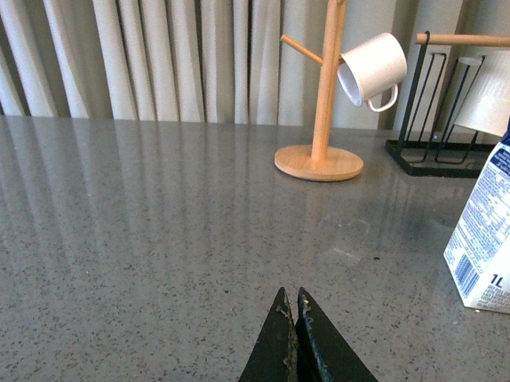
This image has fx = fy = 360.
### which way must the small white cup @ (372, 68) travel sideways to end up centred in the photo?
Left

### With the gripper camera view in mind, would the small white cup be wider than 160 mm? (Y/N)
N

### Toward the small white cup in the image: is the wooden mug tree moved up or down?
Up

